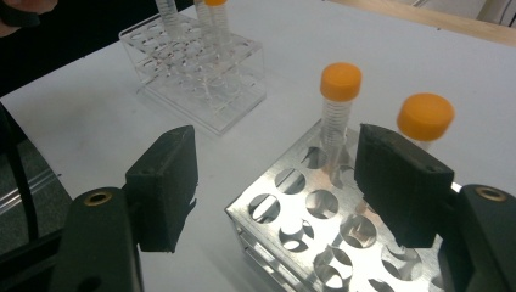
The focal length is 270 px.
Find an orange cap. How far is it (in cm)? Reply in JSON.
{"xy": [427, 112], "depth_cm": 11.4}
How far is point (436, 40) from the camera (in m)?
0.371
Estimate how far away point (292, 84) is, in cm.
33.6
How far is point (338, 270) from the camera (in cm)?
12.8
